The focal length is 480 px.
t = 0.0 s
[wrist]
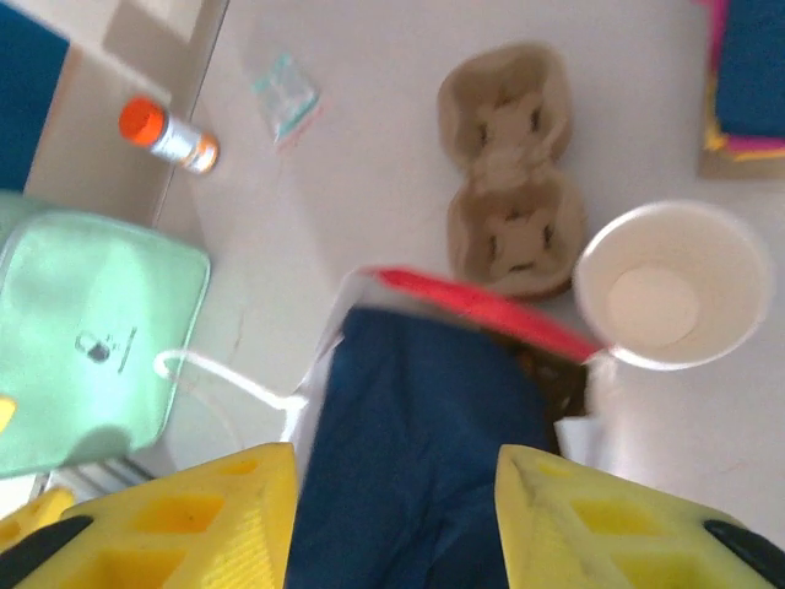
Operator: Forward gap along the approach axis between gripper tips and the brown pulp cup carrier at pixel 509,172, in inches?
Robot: 12.7 inches
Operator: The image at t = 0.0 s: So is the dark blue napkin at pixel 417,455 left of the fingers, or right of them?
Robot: right
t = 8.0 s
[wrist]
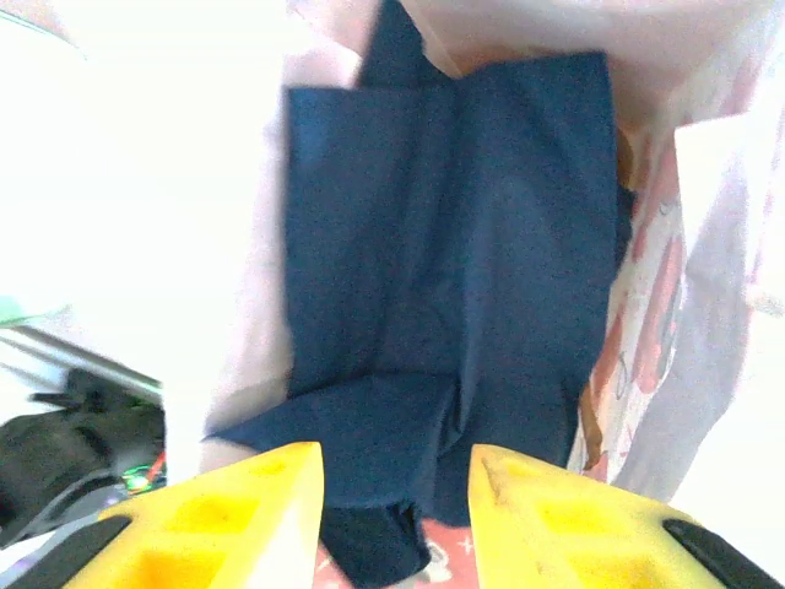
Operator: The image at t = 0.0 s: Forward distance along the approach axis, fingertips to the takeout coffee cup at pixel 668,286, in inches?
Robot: 9.4 inches
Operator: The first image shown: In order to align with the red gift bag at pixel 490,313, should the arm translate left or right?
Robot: right
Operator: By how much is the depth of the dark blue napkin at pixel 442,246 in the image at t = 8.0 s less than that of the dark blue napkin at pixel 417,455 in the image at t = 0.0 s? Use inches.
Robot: 2.7 inches
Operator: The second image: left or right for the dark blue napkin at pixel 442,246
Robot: right
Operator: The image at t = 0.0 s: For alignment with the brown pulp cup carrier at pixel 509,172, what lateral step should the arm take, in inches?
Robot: right: 3.6 inches
